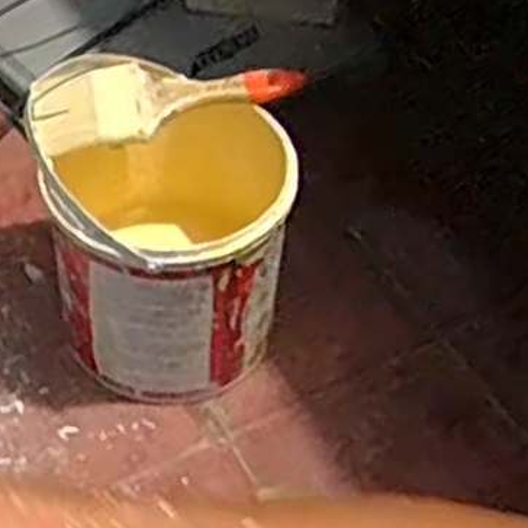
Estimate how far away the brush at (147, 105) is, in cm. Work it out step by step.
Opposite edges: (30, 133), (305, 75)
Real size across the line of sight ≈ 21.7 cm
Apparent size = √((305 − 30)² + (133 − 75)²) = 281 px
Focal length ≈ 1020 px
Distance from the camera = focal length × real size / apparent size = 1020 × 21.7 / 281 = 78.8 cm
